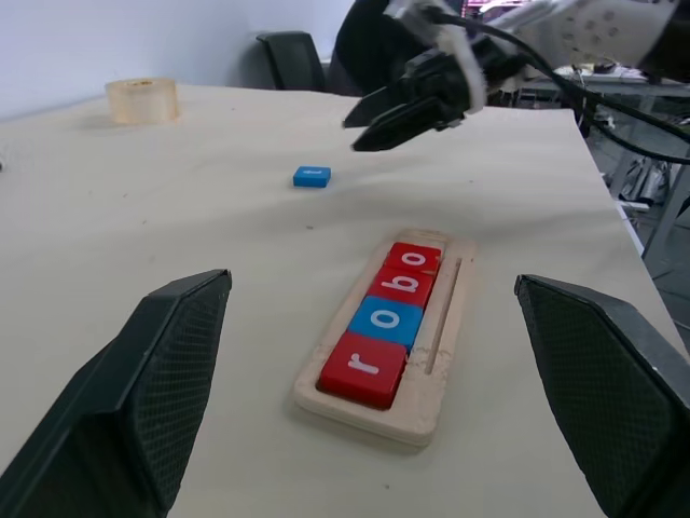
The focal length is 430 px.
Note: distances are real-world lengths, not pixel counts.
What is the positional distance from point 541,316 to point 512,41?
273mm

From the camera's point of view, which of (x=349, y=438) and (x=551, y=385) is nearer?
(x=551, y=385)

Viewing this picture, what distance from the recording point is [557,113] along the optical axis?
0.609 metres

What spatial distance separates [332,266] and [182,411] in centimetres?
19.2

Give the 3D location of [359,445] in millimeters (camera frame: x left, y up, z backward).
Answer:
(-6, -68, -156)

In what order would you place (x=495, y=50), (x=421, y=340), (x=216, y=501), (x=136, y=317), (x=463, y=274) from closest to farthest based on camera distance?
1. (x=136, y=317)
2. (x=216, y=501)
3. (x=421, y=340)
4. (x=463, y=274)
5. (x=495, y=50)

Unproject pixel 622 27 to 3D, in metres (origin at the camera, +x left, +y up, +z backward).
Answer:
(-0.189, 0.159, -0.286)

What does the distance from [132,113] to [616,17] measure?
0.546 m

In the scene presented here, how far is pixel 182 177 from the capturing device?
1.296 ft

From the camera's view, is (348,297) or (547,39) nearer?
(348,297)

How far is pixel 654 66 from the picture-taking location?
29.6cm

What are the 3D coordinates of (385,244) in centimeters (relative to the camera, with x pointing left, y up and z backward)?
(-2.6, 1.1, -27.5)

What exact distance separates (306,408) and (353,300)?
0.219 feet

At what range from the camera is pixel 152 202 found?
34.7cm

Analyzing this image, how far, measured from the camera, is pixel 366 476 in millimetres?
145

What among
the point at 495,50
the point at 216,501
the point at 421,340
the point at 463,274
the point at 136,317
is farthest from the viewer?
the point at 495,50

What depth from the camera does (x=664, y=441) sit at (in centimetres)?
5.8

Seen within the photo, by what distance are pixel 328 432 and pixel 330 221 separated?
18.0 centimetres

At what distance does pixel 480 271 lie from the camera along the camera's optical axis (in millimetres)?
258

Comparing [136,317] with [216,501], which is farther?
[216,501]

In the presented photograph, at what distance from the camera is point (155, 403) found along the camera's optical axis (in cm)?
6.4

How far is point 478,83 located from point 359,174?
0.133 metres

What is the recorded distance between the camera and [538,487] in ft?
0.444
